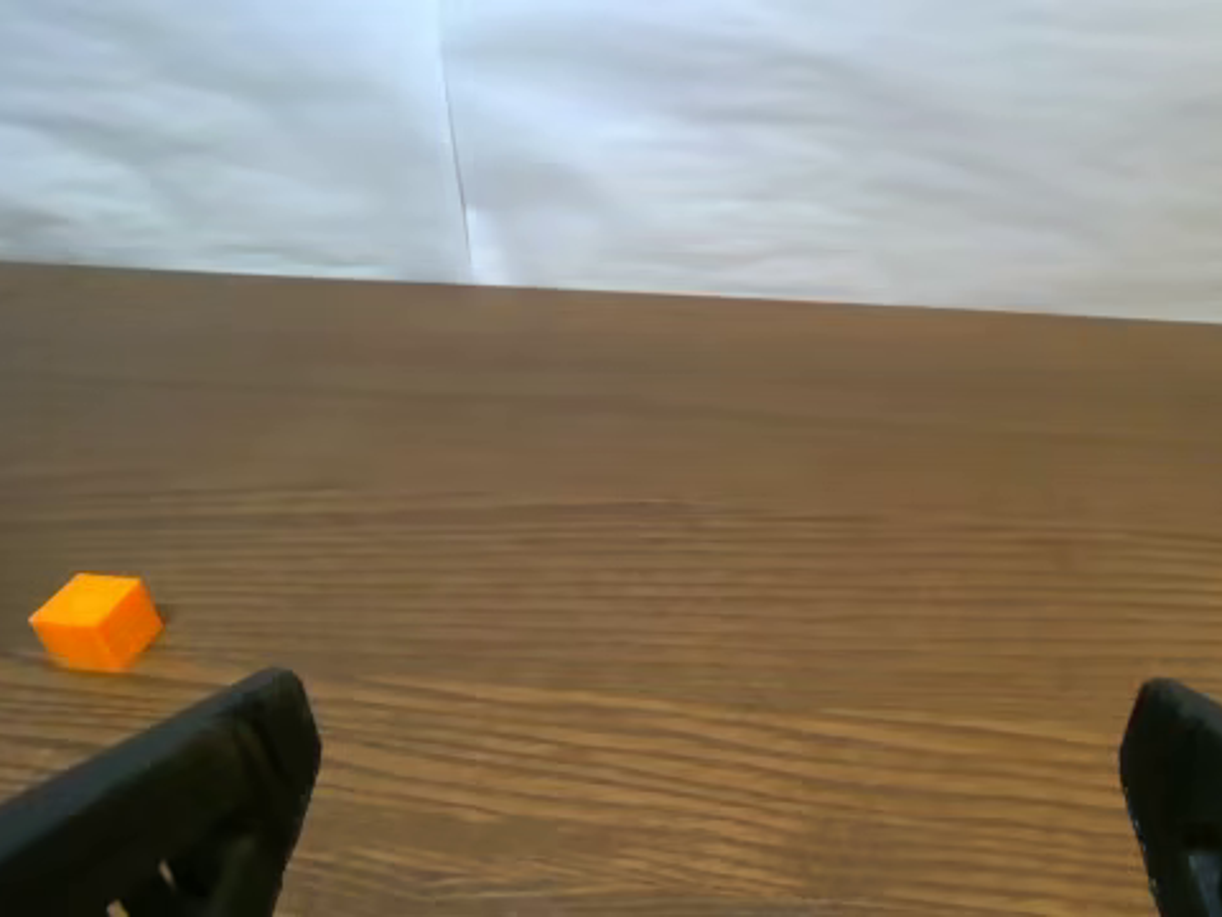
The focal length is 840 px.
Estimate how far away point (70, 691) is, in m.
0.312
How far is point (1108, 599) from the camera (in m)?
0.365
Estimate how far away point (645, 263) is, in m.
0.626
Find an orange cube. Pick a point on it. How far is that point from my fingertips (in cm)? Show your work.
Where the fingertips would meet: pixel (719, 723), depth ≈ 9.9 cm
Orange cube: pixel (95, 622), depth ≈ 31.1 cm
Forward = object depth - fingertip depth = 31.1 - 9.9 = 21.2 cm
Right of the fingertips ≈ -23.4 cm
Down from the fingertips ≈ 2.8 cm
Distance = √(forward² + right² + down²) = √(21.2² + (-23.4)² + 2.8²) = 31.7 cm
